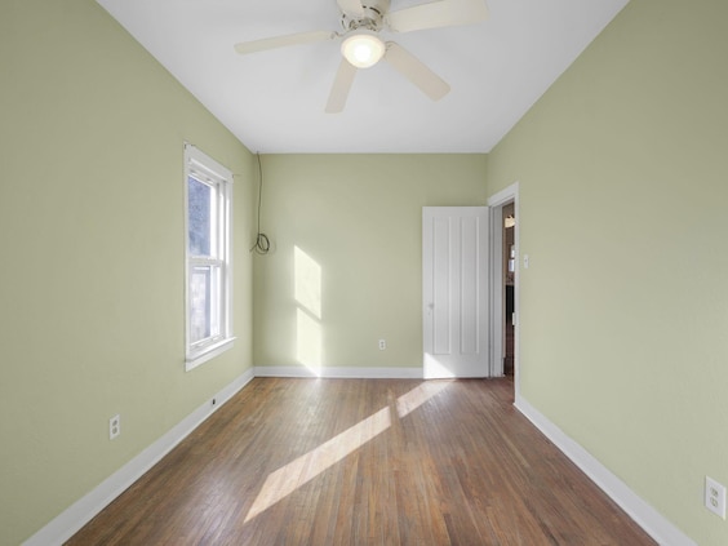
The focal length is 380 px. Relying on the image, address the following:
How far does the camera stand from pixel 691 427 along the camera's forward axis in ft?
5.05

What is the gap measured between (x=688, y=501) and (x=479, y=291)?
2831mm

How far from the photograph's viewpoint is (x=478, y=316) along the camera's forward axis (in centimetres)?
428

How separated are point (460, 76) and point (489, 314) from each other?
2622 mm

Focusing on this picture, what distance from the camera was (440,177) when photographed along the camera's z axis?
4.38 m

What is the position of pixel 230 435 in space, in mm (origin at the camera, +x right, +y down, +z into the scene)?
(-1012, 1237, 2897)

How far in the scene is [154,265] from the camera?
2549 millimetres

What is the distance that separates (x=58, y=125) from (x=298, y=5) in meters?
1.30

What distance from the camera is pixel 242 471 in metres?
2.38

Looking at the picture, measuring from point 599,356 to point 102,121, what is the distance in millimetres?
3090

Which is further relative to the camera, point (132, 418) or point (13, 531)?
point (132, 418)

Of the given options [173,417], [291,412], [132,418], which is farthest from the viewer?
[291,412]

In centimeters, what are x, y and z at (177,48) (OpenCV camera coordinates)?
(-117, -141, 240)

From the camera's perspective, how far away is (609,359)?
2.07 meters

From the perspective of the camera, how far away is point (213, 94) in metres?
3.01

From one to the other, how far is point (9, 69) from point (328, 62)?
162 centimetres

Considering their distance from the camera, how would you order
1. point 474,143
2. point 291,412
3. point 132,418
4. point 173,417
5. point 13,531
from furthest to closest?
point 474,143, point 291,412, point 173,417, point 132,418, point 13,531

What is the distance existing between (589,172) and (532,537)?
2.04 m

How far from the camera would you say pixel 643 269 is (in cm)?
181

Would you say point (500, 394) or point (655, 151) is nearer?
point (655, 151)

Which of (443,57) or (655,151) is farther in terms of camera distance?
(443,57)

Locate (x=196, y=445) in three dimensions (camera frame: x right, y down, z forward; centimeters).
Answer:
(-120, 124, 275)

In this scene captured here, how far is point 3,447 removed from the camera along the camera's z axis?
154 cm
